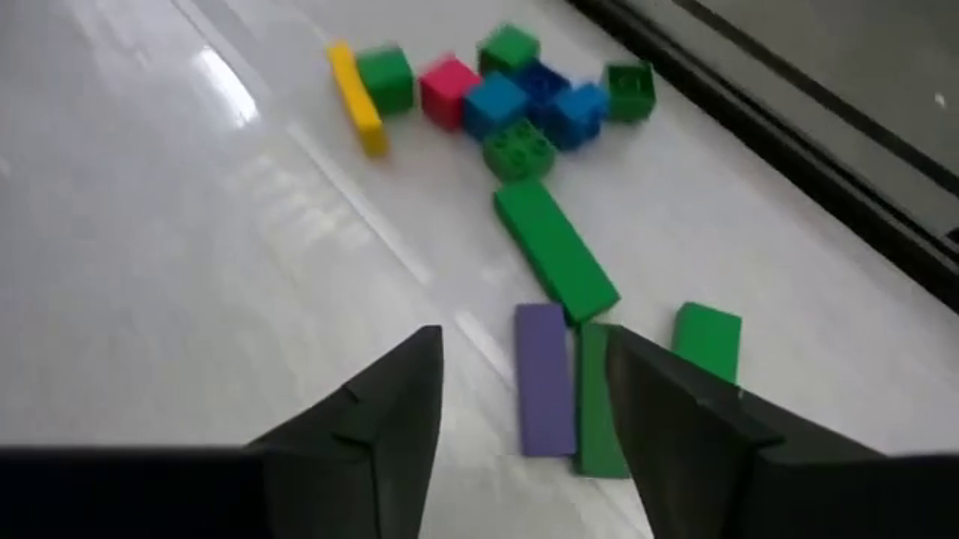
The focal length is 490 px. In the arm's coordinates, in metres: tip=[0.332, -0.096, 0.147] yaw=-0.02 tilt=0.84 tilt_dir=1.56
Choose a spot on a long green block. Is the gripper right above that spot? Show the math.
Long green block: pixel (571, 276)
Spot straight below the gripper: (506, 444)
Error right in the image ≈ 0.037 m
Error up in the image ≈ 0.085 m
Image right, in the arm's axes = (cos(yaw), sin(yaw)) = (cos(-0.02), sin(-0.02)) = (1.000, -0.020)
Image up, in the arm's axes = (-sin(yaw), cos(yaw)) = (0.020, 1.000)
Move = error right × image right + error up × image up = 0.037 × (1.000, -0.020) + 0.085 × (0.020, 1.000) = (0.039, 0.084) m
Target = tip + move = (0.332, -0.096) + (0.039, 0.084) = (0.371, -0.012) m
Length of the move = √(0.039² + 0.084²) = 0.093 m
Lined up (within 0.02 m)? 0.093 ≥ 0.02, so no
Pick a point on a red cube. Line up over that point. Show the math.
Red cube: pixel (447, 81)
Spot straight below the gripper: (506, 444)
Error right in the image ≈ -0.032 m
Error up in the image ≈ 0.208 m
Image right, in the arm's axes = (cos(yaw), sin(yaw)) = (cos(-0.02), sin(-0.02)) = (1.000, -0.020)
Image up, in the arm's axes = (-sin(yaw), cos(yaw)) = (0.020, 1.000)
Move = error right × image right + error up × image up = -0.032 × (1.000, -0.020) + 0.208 × (0.020, 1.000) = (-0.028, 0.209) m
Target = tip + move = (0.332, -0.096) + (-0.028, 0.209) = (0.304, 0.113) m
Length of the move = √((-0.028)² + 0.209²) = 0.211 m
Already lined up (within 0.02 m)? 0.211 ≥ 0.02, so no
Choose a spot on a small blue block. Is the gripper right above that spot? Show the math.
Small blue block: pixel (498, 102)
Spot straight below the gripper: (506, 444)
Error right in the image ≈ -0.001 m
Error up in the image ≈ 0.192 m
Image right, in the arm's axes = (cos(yaw), sin(yaw)) = (cos(-0.02), sin(-0.02)) = (1.000, -0.020)
Image up, in the arm's axes = (-sin(yaw), cos(yaw)) = (0.020, 1.000)
Move = error right × image right + error up × image up = -0.001 × (1.000, -0.020) + 0.192 × (0.020, 1.000) = (0.003, 0.192) m
Target = tip + move = (0.332, -0.096) + (0.003, 0.192) = (0.335, 0.096) m
Length of the move = √(0.003² + 0.192²) = 0.192 m
Lined up (within 0.02 m)? 0.192 ≥ 0.02, so no
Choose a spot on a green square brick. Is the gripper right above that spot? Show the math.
Green square brick: pixel (384, 68)
Spot straight below the gripper: (506, 444)
Error right in the image ≈ -0.072 m
Error up in the image ≈ 0.220 m
Image right, in the arm's axes = (cos(yaw), sin(yaw)) = (cos(-0.02), sin(-0.02)) = (1.000, -0.020)
Image up, in the arm's axes = (-sin(yaw), cos(yaw)) = (0.020, 1.000)
Move = error right × image right + error up × image up = -0.072 × (1.000, -0.020) + 0.220 × (0.020, 1.000) = (-0.068, 0.221) m
Target = tip + move = (0.332, -0.096) + (-0.068, 0.221) = (0.264, 0.125) m
Length of the move = √((-0.068)² + 0.221²) = 0.231 m
Lined up (within 0.02 m)? 0.231 ≥ 0.02, so no
